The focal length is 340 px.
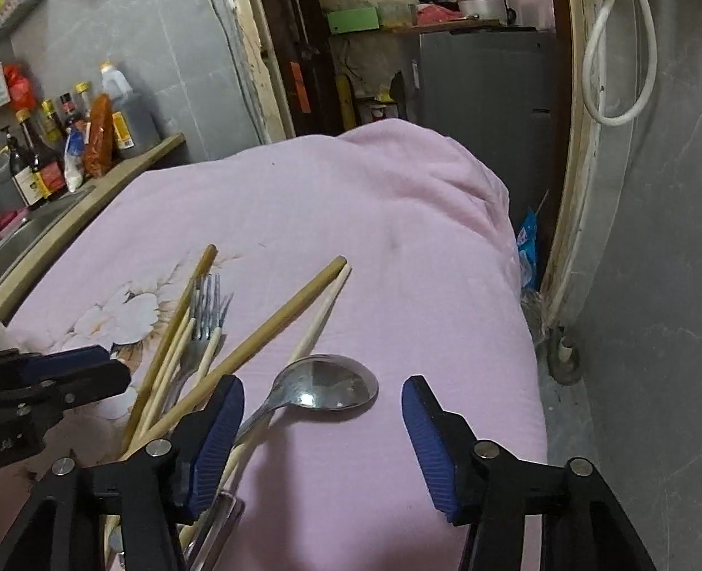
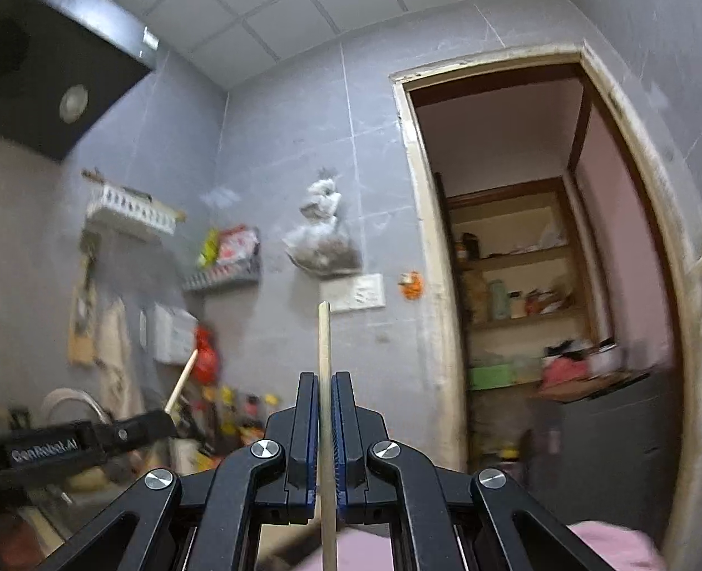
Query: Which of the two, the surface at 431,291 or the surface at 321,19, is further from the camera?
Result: The surface at 321,19
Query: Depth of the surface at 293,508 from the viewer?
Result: 6.4 cm
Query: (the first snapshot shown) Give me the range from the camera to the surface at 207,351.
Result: 18.2 cm
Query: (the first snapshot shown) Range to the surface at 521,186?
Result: 106.0 cm
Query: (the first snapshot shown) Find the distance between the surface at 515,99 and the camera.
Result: 87.1 cm
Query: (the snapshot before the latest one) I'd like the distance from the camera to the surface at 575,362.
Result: 87.1 cm
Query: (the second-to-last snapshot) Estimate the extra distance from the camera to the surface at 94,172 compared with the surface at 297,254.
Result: 35.5 cm
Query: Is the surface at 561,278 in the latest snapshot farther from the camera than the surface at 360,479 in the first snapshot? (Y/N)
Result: Y
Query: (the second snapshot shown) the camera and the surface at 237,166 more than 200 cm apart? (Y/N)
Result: N
